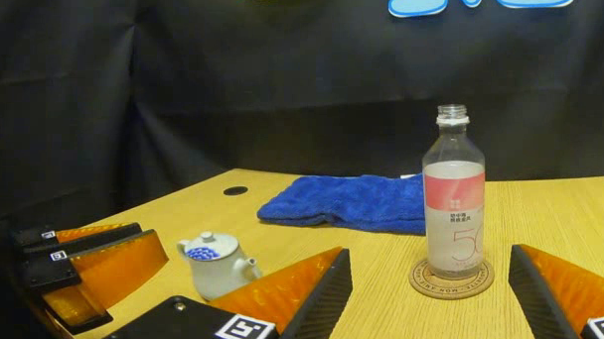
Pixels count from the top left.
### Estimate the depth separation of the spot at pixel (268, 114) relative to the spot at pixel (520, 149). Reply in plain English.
Around 256 mm, I think.

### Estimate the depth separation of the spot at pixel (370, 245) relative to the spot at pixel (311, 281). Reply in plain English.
Around 276 mm, I think.

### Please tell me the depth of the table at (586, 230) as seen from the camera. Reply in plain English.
Roughly 283 mm.

